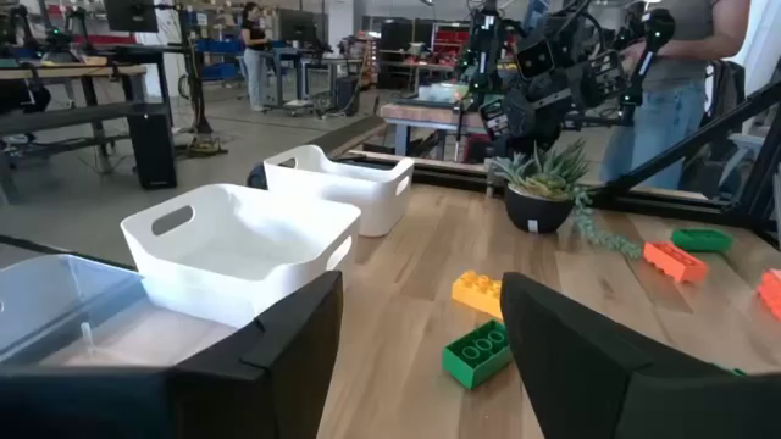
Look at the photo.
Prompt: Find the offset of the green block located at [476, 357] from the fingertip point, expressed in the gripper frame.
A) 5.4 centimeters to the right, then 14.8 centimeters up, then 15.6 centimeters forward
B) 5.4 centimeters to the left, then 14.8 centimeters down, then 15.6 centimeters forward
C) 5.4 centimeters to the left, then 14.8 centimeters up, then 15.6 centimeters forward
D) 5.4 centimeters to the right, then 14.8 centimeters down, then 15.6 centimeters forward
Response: D)

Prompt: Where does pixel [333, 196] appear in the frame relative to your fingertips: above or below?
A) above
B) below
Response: A)

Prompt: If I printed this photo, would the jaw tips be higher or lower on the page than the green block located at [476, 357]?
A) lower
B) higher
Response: B)

